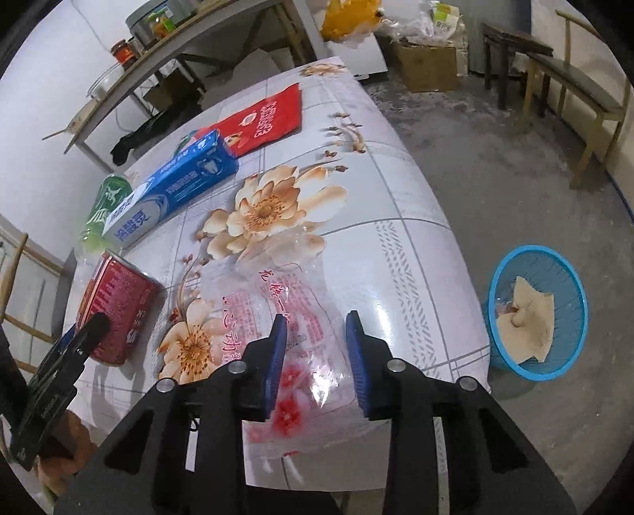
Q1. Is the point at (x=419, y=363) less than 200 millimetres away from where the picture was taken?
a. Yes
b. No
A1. a

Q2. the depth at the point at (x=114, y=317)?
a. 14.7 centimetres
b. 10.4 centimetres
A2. a

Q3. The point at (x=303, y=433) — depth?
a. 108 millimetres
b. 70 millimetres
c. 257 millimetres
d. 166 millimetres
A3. a

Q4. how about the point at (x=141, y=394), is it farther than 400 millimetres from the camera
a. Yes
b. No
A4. b

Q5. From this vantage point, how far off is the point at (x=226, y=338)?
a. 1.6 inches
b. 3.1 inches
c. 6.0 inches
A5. c

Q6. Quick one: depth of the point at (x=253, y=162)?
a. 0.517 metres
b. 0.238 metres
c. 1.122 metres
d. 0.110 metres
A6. b

